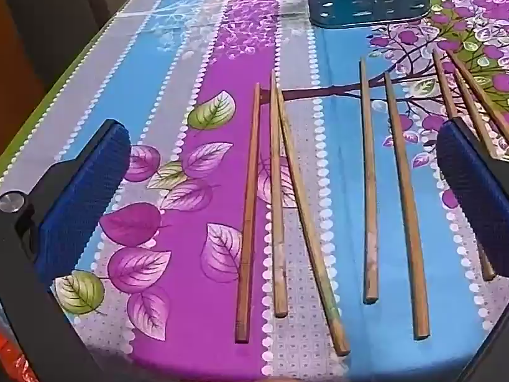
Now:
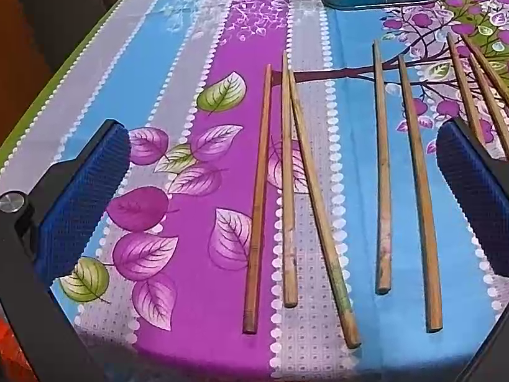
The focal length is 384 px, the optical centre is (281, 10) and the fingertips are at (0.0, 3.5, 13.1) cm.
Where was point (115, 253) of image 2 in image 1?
[110, 267]
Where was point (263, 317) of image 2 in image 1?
[254, 326]
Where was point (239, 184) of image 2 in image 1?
[230, 199]
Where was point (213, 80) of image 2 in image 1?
[203, 99]
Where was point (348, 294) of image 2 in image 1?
[337, 304]
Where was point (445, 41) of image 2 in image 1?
[430, 58]
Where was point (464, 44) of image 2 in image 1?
[449, 60]
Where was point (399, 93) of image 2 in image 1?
[385, 109]
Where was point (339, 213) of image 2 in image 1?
[327, 226]
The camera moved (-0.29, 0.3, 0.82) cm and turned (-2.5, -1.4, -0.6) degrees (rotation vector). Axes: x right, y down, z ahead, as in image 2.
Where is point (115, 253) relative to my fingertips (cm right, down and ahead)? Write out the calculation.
Match in image 1: (110, 267)
Lens distortion: too large to triangulate
Estimated depth: about 19.1 cm
Right of the camera: about -10.5 cm
Down from the camera: about 15.5 cm
From the fingertips = (right, down, depth) - fingertips = (-10.5, 15.5, 19.1) - (0.0, 3.5, 13.1) = (-10.5, 12.0, 6.0) cm
Between the fingers? no
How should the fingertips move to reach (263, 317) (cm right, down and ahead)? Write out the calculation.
Match in image 1: (254, 326)
Lens distortion: too large to triangulate
Estimated depth: about 15.2 cm
Right of the camera: about -0.9 cm
Down from the camera: about 16.0 cm
From the fingertips = (right, down, depth) - fingertips = (-0.9, 16.0, 15.2) - (0.0, 3.5, 13.1) = (-0.9, 12.5, 2.1) cm
Between the fingers? no
